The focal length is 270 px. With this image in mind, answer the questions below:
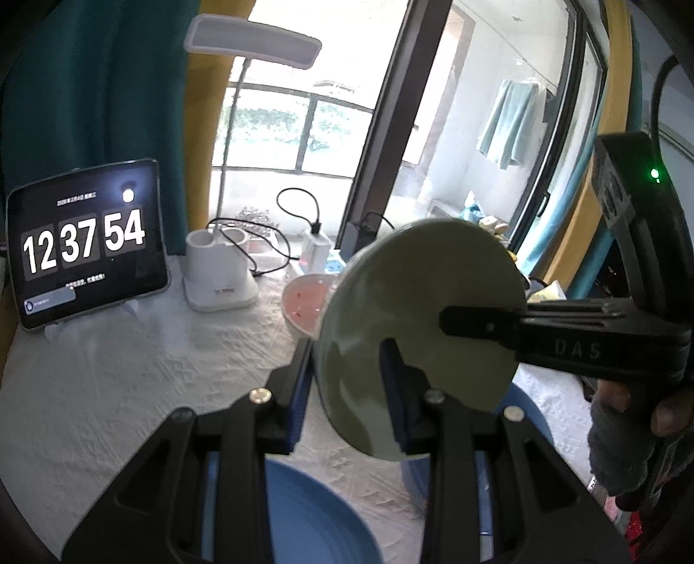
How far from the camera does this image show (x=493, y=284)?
0.125m

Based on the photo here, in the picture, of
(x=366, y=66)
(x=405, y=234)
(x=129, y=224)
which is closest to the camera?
(x=405, y=234)

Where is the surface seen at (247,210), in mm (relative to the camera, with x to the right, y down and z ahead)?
(-657, -470, 1675)

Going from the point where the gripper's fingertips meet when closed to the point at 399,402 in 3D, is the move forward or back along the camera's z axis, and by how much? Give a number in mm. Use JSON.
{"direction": "back", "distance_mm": 50}

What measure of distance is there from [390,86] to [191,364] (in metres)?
0.586

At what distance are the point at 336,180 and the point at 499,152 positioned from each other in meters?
1.258

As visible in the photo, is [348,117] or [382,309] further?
[348,117]

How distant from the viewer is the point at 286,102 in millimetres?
1525

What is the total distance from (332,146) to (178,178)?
6.136 ft

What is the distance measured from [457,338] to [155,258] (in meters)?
0.342

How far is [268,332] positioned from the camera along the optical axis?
31.2cm

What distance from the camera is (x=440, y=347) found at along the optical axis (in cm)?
14.8

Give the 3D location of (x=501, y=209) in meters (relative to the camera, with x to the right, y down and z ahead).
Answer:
(1.288, -0.585, 1.872)

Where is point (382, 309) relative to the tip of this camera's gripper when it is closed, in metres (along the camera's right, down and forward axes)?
(0.020, -0.019, 0.012)

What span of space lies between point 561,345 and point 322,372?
0.297ft

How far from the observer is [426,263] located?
5.10 inches

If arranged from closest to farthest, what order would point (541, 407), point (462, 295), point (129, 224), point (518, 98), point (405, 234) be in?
point (405, 234) → point (462, 295) → point (129, 224) → point (541, 407) → point (518, 98)

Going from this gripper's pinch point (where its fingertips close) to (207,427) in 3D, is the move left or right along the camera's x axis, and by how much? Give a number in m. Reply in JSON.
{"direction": "left", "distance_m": 0.044}

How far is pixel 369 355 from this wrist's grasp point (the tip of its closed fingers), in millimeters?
17

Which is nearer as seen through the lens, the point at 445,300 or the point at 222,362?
the point at 445,300

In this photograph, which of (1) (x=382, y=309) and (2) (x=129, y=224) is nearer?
(1) (x=382, y=309)

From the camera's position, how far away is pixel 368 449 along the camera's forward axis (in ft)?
0.328

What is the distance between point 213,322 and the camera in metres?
0.295

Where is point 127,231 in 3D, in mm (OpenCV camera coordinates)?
(-270, -61, 244)

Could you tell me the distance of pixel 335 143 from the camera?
1899 mm

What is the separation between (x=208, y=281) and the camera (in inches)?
12.69

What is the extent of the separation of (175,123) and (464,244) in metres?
0.330
